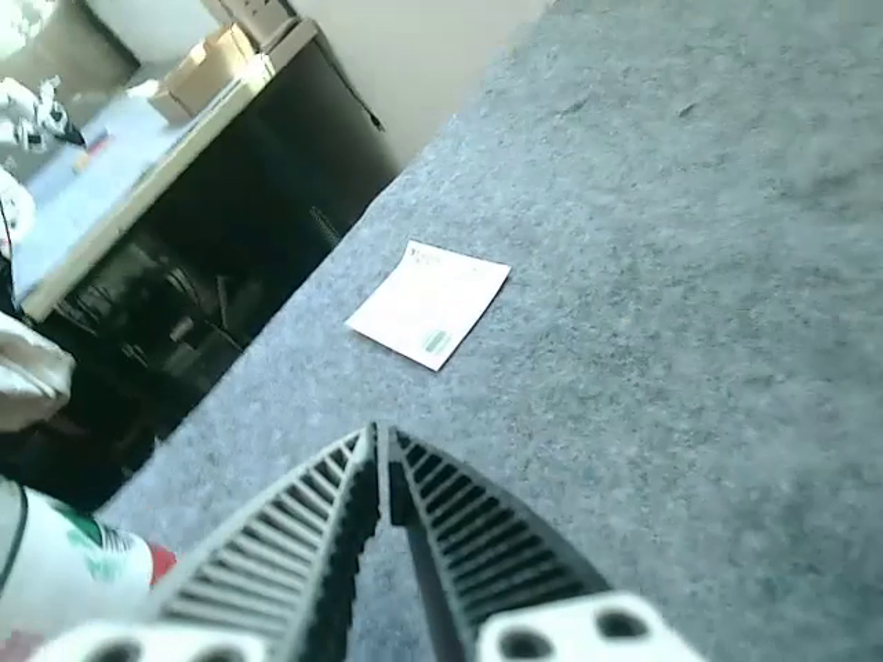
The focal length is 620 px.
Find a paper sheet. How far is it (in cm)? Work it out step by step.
Location: (427, 305)
Endpoints: (391, 348), (463, 256)
Span in pixels = √((463 - 391)² + (348 - 256)²) = 117 px
Actual span ≈ 6.4 cm
Depth = focal length × actual span / span in pixels = 620 × 6.4 / 117 = 33.9 cm
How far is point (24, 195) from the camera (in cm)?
119.2
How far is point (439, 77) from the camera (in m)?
1.006
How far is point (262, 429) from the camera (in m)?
0.334
